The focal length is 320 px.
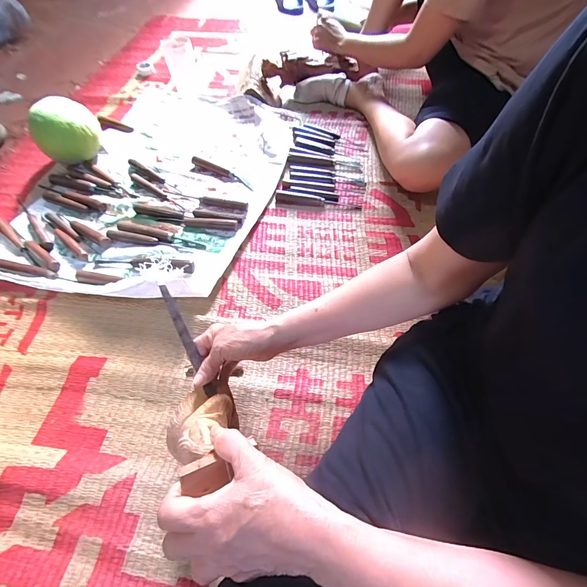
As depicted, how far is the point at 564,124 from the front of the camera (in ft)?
0.553

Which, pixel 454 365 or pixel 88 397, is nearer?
pixel 454 365

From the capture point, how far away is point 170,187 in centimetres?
70.1

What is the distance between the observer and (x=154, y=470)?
435mm

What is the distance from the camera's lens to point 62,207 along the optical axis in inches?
25.89

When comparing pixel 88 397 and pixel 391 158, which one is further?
pixel 391 158

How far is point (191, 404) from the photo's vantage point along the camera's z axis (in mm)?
405

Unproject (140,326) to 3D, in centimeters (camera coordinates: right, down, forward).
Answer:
(-25.8, 5.5, 53.7)

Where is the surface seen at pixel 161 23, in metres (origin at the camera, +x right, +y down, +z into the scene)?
(-0.428, -0.876, 1.035)

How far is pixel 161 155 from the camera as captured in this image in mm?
744

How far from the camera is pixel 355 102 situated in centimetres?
85.5

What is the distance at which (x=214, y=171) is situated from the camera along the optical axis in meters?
0.730

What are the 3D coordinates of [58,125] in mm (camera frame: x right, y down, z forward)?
(-476, -341, 646)

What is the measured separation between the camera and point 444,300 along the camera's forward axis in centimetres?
36.3

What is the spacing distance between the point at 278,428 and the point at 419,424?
0.228 meters

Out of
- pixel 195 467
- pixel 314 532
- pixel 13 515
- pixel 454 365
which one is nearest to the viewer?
pixel 314 532

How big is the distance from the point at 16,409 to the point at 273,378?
38.2 cm

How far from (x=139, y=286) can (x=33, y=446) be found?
26.1cm

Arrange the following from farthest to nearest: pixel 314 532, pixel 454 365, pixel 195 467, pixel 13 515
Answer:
pixel 13 515 → pixel 454 365 → pixel 195 467 → pixel 314 532

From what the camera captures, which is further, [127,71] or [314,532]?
[127,71]

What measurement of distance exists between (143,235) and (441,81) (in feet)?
2.417

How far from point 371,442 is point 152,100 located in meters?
0.972

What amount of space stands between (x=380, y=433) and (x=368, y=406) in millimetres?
34
